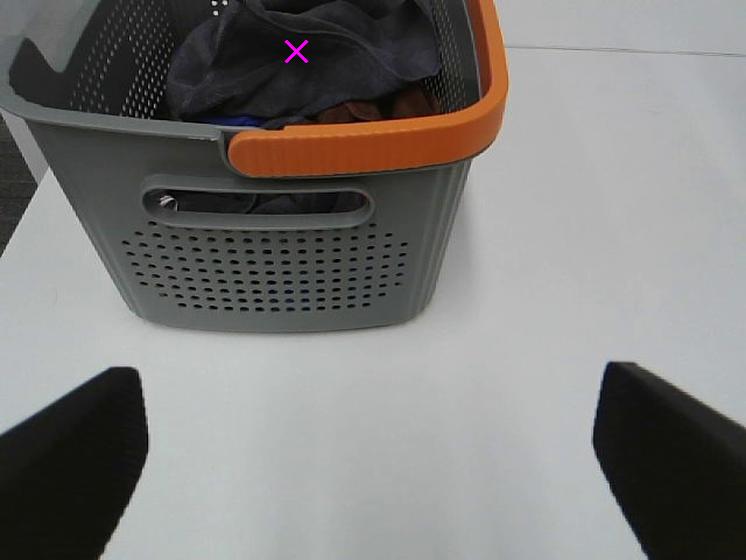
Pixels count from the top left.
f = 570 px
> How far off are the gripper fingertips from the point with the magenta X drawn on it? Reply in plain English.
My estimate: 0.354 meters.
